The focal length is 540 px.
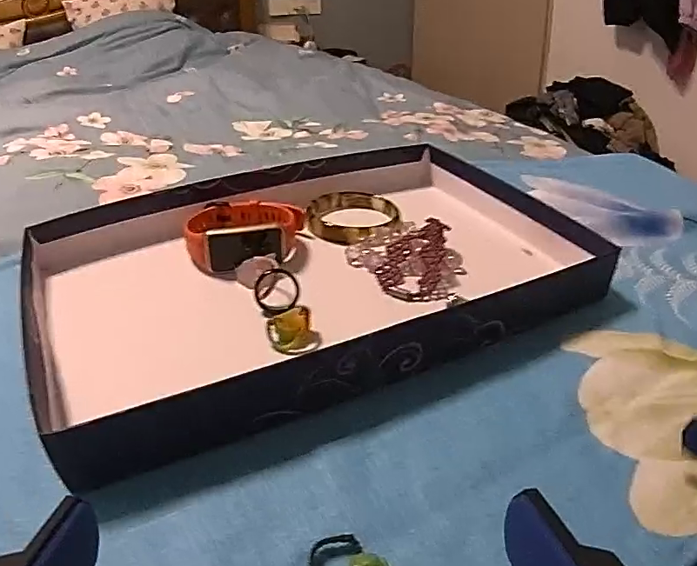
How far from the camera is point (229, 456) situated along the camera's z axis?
0.611 ft

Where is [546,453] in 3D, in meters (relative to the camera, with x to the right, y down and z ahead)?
(0.079, 0.065, 0.193)

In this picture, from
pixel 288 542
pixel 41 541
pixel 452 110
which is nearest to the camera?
pixel 41 541

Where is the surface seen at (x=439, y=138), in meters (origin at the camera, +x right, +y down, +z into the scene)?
(0.149, -0.235, 0.838)

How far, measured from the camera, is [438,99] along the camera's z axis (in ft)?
3.654

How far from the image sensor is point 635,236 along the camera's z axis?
369 millimetres

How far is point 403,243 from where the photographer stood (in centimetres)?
30.4

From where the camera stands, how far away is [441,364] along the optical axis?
23.6cm

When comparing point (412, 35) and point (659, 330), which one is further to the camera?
point (412, 35)

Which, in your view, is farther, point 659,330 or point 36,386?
point 659,330

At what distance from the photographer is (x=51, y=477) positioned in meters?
0.169

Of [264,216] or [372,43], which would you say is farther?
[372,43]

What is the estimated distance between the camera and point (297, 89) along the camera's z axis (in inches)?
44.93

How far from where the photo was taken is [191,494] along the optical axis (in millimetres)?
170

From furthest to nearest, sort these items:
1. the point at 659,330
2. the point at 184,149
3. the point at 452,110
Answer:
the point at 452,110 > the point at 184,149 > the point at 659,330

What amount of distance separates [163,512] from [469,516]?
0.347ft

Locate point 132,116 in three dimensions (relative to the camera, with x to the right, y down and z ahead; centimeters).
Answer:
(-39.1, -32.1, 90.9)

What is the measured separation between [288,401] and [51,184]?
1.547 ft

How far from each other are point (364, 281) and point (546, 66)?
2.012 m

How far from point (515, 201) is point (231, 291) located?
197mm

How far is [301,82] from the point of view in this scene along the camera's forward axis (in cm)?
119.6

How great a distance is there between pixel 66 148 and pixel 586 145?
1468 millimetres

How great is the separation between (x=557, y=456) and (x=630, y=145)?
1648mm
